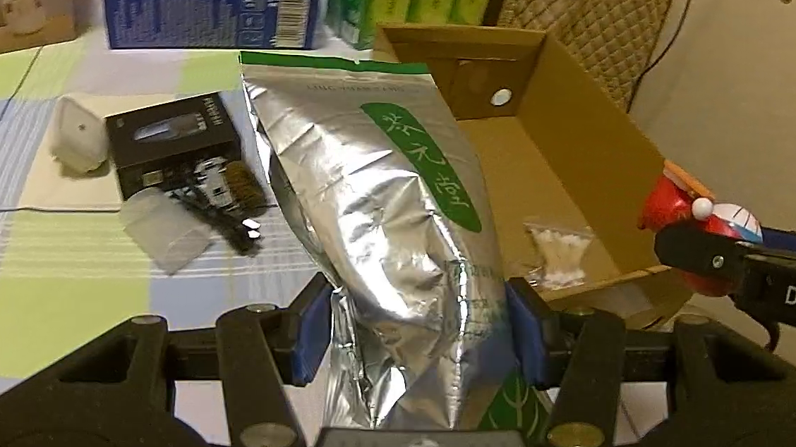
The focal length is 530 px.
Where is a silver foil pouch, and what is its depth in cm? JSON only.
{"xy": [372, 168], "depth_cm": 14.6}
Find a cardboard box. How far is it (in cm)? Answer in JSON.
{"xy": [203, 13], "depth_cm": 59.7}
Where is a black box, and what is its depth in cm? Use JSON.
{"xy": [156, 143], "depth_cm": 43.7}
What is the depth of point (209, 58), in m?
0.62
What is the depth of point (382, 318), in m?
0.13
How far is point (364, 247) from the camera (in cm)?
13.6
